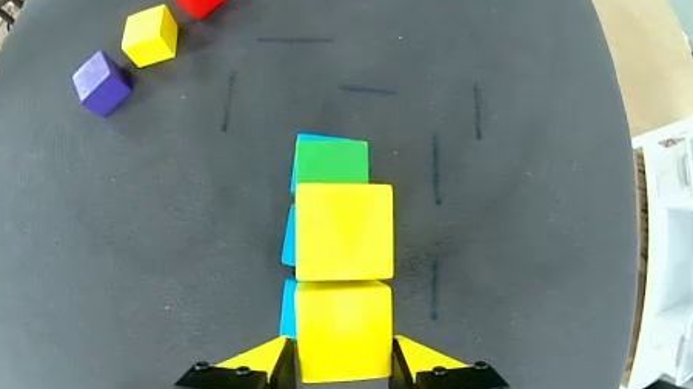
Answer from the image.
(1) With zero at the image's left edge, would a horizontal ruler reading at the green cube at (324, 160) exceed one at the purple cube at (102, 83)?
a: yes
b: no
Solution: a: yes
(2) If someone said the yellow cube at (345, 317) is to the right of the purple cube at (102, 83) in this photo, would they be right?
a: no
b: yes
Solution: b: yes
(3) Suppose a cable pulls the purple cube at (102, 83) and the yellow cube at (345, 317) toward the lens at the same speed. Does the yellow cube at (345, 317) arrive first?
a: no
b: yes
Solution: b: yes
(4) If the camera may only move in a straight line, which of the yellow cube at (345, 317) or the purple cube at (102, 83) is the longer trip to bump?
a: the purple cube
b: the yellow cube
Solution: a: the purple cube
